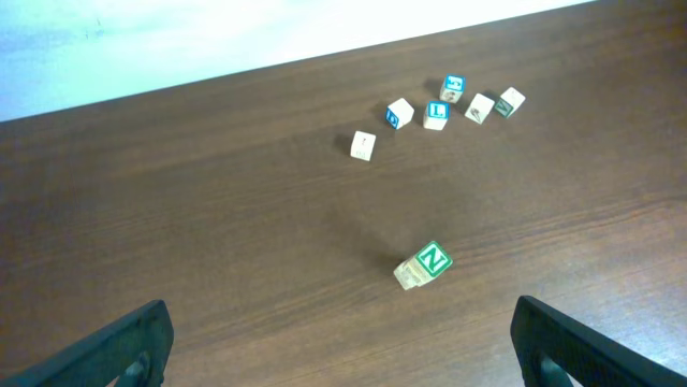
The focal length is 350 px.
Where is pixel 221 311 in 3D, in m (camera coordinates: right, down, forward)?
(-0.159, 0.151, 0.448)

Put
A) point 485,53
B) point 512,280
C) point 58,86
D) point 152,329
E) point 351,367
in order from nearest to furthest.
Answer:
1. point 152,329
2. point 351,367
3. point 512,280
4. point 58,86
5. point 485,53

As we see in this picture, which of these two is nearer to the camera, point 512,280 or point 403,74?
point 512,280

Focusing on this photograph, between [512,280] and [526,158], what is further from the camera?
[526,158]

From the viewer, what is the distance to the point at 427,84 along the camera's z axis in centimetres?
60.3

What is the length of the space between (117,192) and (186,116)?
155 millimetres

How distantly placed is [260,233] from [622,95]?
2.177 feet

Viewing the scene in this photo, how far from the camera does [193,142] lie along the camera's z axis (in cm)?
54.3

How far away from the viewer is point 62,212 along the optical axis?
0.492 meters

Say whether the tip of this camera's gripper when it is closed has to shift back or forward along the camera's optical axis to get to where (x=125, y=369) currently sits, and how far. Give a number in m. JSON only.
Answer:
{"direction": "back", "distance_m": 0.018}

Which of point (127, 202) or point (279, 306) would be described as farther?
point (127, 202)

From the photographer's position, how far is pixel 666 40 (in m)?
0.667

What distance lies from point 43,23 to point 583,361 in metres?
0.612

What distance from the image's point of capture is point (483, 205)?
51.8 centimetres

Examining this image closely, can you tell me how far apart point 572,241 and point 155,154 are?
2.088 ft

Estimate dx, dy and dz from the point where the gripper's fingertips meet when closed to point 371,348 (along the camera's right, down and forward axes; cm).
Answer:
(3.5, 16.1, 34.3)

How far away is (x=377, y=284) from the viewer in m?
0.469

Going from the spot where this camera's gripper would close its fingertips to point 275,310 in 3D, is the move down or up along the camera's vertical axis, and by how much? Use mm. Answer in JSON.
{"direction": "down", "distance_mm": 116}

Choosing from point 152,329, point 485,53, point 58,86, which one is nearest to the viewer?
point 152,329

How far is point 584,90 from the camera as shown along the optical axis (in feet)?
2.005

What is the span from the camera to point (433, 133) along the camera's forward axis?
56.4 cm

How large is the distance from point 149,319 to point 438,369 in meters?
0.427

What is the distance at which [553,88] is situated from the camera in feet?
2.003

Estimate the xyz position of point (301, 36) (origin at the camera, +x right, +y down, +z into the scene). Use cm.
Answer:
(-7.1, -25.9, 56.9)

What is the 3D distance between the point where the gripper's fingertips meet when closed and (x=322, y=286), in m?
0.381

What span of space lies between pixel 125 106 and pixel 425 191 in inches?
19.71

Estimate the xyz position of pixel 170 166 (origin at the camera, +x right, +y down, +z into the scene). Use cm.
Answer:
(-26.4, -4.2, 52.6)
